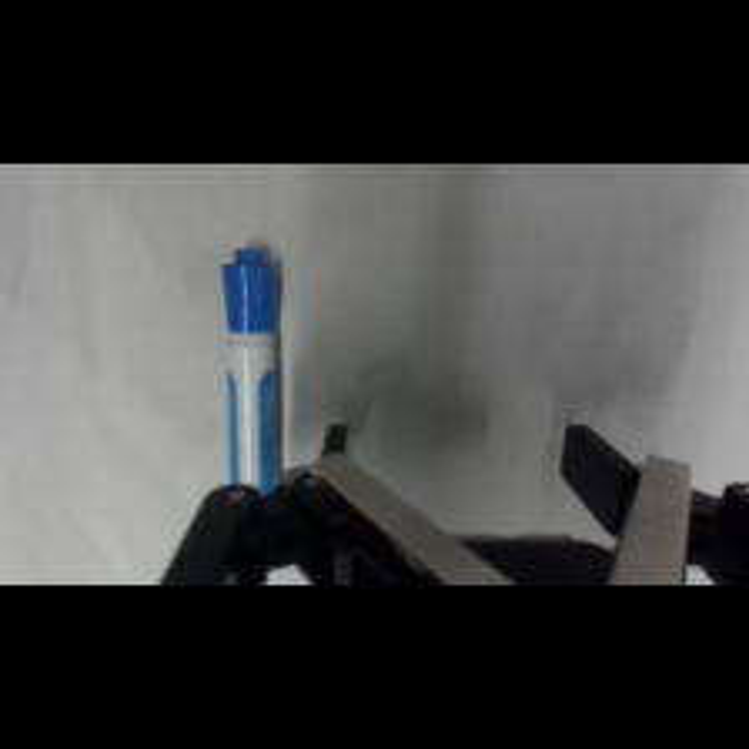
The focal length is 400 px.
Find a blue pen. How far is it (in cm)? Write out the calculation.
Pixel: (252, 285)
Edge pixels: (229, 372), (275, 372)
Size in the image = 275 - 229 = 46 px
Real size ≈ 1.6 cm
Depth = focal length · real size / size in the image = 400 · 1.6 / 46 = 13.9 cm
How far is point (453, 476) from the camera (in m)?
0.18
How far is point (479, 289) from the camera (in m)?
0.16
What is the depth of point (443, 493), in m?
0.18
